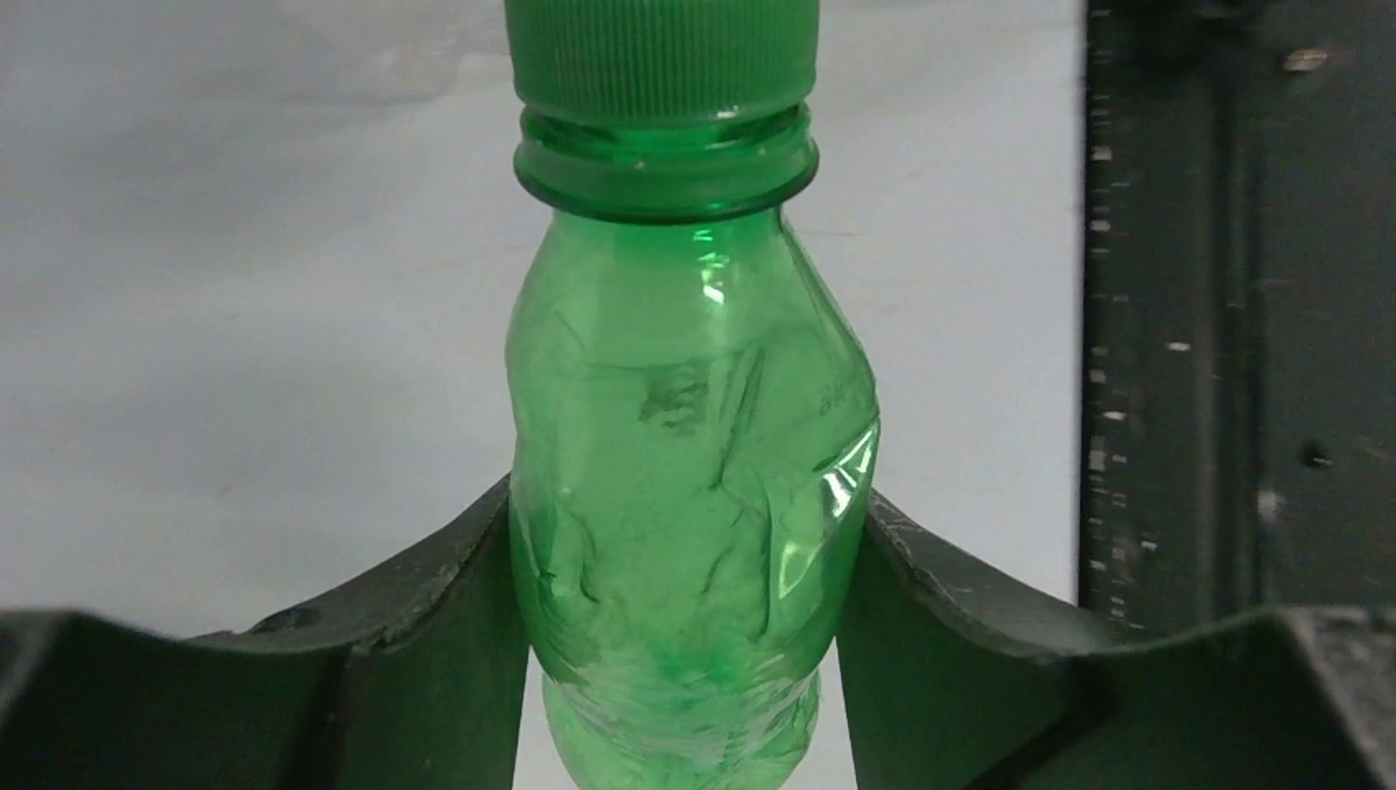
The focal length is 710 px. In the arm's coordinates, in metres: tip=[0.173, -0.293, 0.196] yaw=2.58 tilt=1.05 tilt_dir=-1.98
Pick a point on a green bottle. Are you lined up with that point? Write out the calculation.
Green bottle: at (693, 412)
Going straight down, the gripper lands at: (691, 480)
Error right in the picture: about 0.020 m
Error up in the picture: about 0.006 m
Picture right, in the arm's axes = (cos(yaw), sin(yaw)) = (cos(2.58), sin(2.58)) = (-0.846, 0.533)
Picture up, in the arm's axes = (-sin(yaw), cos(yaw)) = (-0.533, -0.846)
Move = error right * picture right + error up * picture up = 0.020 * (-0.846, 0.533) + 0.006 * (-0.533, -0.846) = (-0.020, 0.006) m
Goal = tip + move = (0.173, -0.293) + (-0.020, 0.006) = (0.153, -0.287) m
Distance to move = sqrt((-0.020)^2 + 0.006^2) = 0.021 m
Lined up (within 0.02 m)? 0.021 >= 0.02, so no
